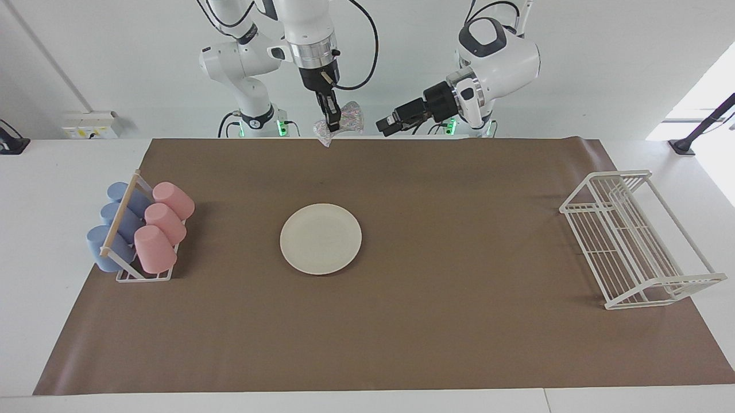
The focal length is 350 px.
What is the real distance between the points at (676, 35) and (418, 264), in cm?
176.2
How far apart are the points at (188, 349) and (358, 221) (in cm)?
53.0
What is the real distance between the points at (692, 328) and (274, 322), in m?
1.046
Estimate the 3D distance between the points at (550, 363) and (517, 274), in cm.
22.6
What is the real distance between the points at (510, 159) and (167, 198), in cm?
104.9
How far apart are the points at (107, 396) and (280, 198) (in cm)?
62.2
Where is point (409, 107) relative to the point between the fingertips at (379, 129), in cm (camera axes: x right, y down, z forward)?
5.7, -2.6, -8.4
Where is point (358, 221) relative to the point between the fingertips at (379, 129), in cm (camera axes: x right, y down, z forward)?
-5.4, 21.1, 25.5
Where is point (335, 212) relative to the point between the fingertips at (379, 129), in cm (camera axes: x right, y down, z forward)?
-12.2, 18.6, 27.0
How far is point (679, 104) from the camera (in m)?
1.966
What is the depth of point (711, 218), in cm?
109.2
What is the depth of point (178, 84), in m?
1.741
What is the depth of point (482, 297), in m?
0.918
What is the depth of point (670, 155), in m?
1.256
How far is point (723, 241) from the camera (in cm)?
104.4
